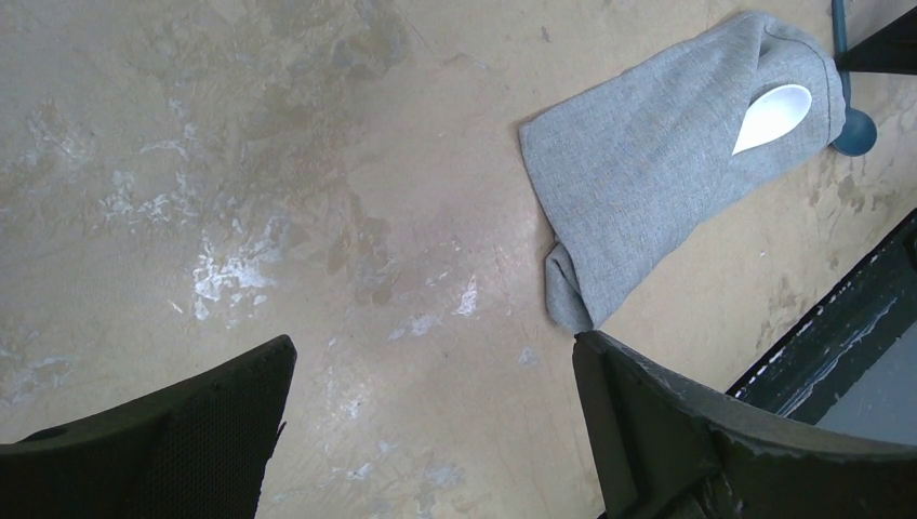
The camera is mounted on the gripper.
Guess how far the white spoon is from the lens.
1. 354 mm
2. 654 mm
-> 1
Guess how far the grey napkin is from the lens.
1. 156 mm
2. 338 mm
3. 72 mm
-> 2
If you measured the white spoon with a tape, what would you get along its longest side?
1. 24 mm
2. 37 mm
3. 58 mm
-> 3
